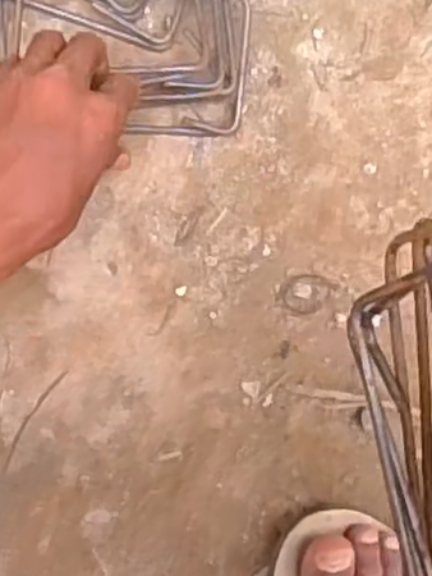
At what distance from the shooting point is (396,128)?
0.563 metres

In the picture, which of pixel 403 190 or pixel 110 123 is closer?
pixel 110 123

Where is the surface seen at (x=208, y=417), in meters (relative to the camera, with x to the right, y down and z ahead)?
(-0.005, 0.082, 0.532)

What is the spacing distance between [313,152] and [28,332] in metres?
0.219

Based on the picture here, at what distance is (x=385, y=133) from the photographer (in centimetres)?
56.1

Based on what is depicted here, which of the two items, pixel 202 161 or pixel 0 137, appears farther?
pixel 202 161

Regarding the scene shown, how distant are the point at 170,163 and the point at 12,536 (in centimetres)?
25.2

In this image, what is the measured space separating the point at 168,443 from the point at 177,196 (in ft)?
0.515

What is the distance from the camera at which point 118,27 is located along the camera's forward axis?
1.757ft

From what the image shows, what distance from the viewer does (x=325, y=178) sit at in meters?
0.556

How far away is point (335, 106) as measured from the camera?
22.05 inches

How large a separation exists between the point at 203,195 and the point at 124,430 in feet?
0.520

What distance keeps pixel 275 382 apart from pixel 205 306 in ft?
0.220

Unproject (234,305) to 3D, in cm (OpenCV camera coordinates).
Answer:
(1.2, 1.1, 54.2)

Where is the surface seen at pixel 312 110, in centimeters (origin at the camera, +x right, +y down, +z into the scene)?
(6.4, -11.8, 55.8)

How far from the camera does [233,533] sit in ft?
1.750

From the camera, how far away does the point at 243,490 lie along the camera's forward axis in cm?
53.6

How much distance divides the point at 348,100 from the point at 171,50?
0.403 feet

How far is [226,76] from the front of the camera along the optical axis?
1.740ft

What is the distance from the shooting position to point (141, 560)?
1.733 ft
